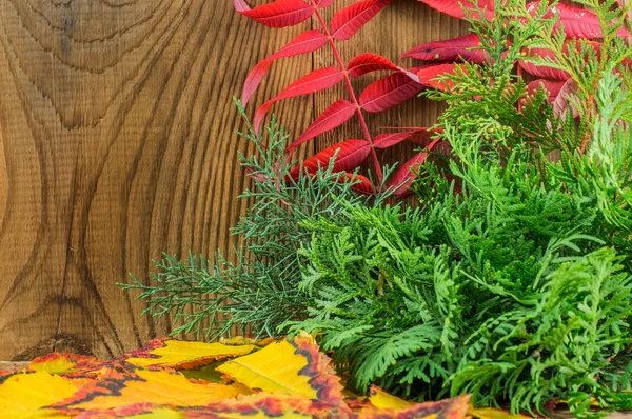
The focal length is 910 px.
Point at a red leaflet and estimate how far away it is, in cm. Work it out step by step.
Pixel: (302, 88)
Edges: (255, 115), (339, 70)
Size in pixels = sqrt((339 - 255)^2 + (115 - 70)^2) = 95 px
True size ≈ 7.5 cm
Depth = focal length * true size / size in pixels = 910 * 7.5 / 95 = 71.8 cm
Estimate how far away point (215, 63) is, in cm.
74.4
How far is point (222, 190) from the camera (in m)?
0.74
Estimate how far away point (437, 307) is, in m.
0.53
